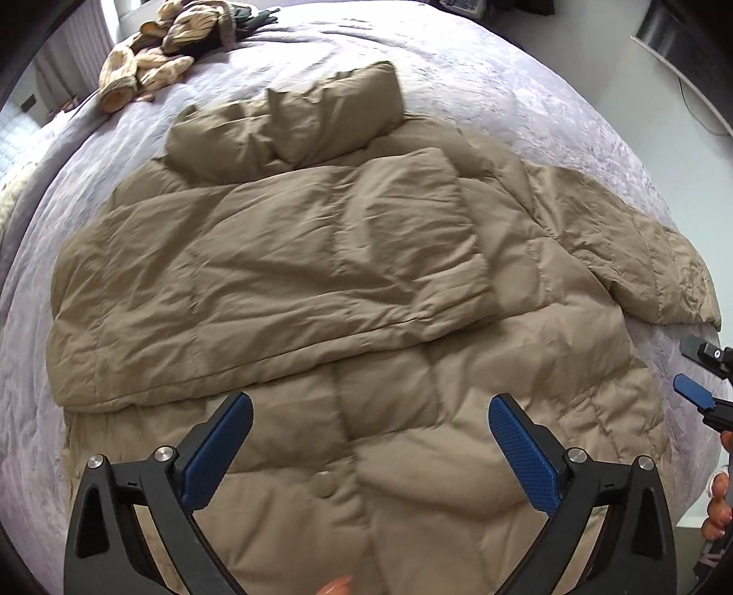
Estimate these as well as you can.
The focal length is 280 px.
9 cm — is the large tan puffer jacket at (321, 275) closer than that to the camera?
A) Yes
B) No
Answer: B)
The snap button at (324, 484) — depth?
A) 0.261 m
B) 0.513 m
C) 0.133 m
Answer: C)
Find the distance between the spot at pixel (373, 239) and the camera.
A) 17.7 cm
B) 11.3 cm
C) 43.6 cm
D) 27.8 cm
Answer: A)
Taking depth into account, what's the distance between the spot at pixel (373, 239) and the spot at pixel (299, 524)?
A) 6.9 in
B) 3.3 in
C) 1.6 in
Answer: A)
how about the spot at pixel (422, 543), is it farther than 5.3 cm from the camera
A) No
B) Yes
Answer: B)
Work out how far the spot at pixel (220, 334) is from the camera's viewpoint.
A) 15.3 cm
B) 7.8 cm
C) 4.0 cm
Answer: A)
